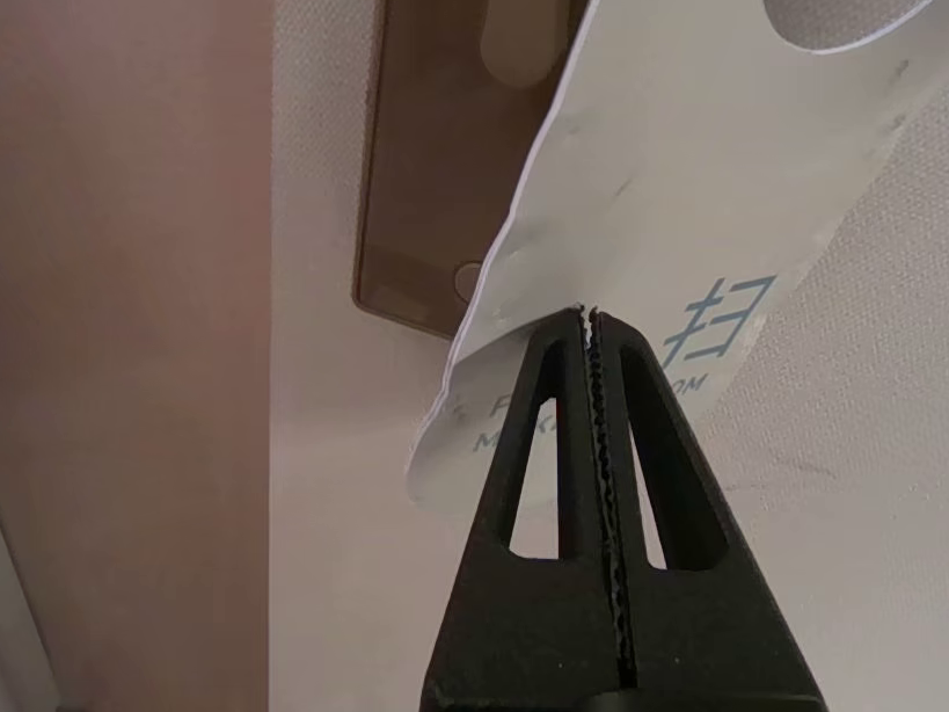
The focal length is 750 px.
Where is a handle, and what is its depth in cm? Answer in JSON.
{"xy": [522, 24], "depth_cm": 16.4}
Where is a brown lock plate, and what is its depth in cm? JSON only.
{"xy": [429, 188], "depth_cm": 19.4}
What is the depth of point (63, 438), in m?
0.55
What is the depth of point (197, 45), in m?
0.33
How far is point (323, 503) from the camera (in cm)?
31.6
